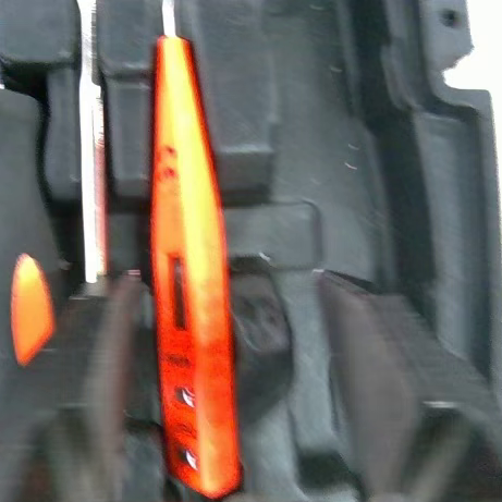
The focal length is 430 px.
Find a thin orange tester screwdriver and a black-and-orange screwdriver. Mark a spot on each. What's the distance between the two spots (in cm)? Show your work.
Thin orange tester screwdriver: pixel (183, 272), depth ≈ 9.9 cm
Black-and-orange screwdriver: pixel (2, 272), depth ≈ 9.2 cm
Difference in the image plane ≈ 3.9 cm
Depth difference = 9.9 − 9.2 = 0.7 cm
Distance = √(difference in the image plane² + depth difference²) = √(3.9² + 0.7²) = 4.0 cm
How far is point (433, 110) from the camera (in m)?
0.108
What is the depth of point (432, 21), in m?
0.105
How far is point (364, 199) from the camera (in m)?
0.125
